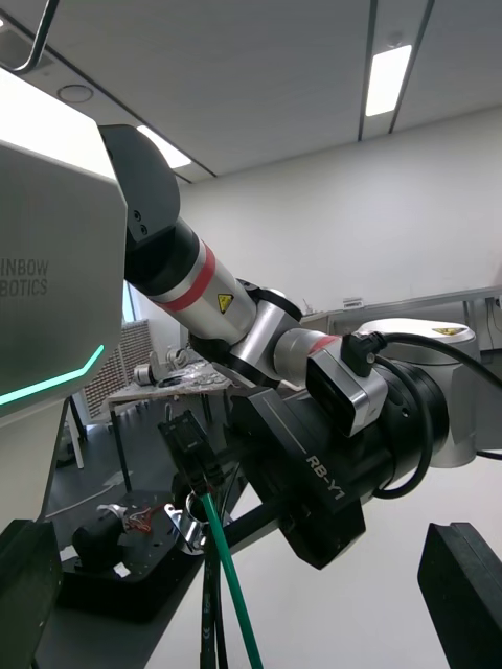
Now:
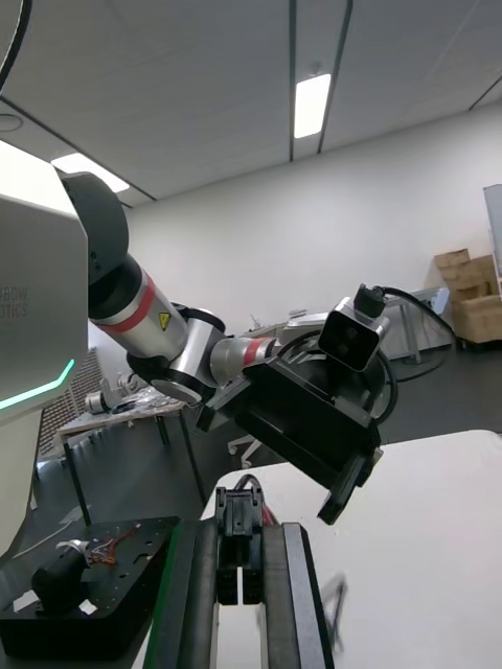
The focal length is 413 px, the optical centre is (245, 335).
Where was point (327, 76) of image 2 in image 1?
[408, 48]
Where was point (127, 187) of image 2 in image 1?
[188, 162]
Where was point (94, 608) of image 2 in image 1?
[128, 572]
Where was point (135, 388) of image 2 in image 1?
[183, 363]
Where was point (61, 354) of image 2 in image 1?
[90, 339]
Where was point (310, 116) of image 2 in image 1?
[383, 92]
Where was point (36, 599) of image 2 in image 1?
[75, 555]
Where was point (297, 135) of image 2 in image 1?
[368, 113]
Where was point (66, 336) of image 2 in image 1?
[96, 318]
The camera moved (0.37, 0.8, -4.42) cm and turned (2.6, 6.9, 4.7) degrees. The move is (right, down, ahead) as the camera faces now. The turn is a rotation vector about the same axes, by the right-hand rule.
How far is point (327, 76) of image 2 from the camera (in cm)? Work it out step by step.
In image 1: (408, 48)
Lens distortion: too large to triangulate
Depth by eye ≈ 324.5 cm
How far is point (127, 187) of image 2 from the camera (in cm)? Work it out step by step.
In image 1: (188, 162)
Lens distortion: small
With the camera's turn undone = (188, 162) rotated by (-2.6, -6.9, -4.7) degrees = (124, 187)
Parallax in x = 124 − 127 = -3 px, too small to triangulate
Depth by eye ≈ 472.1 cm
